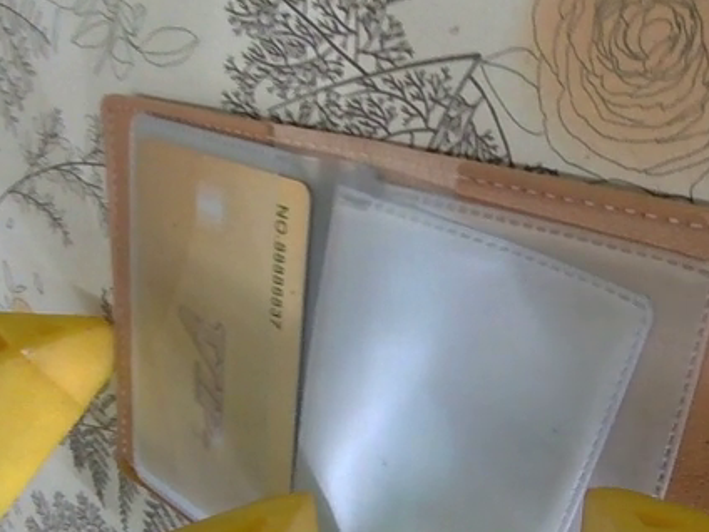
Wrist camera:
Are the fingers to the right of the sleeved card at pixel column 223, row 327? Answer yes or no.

Yes

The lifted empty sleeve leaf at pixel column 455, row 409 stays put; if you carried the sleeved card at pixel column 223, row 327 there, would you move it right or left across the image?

Right

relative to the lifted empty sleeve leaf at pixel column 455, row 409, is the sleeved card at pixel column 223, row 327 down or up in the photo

Up

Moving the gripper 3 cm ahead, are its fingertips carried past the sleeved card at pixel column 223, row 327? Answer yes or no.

No

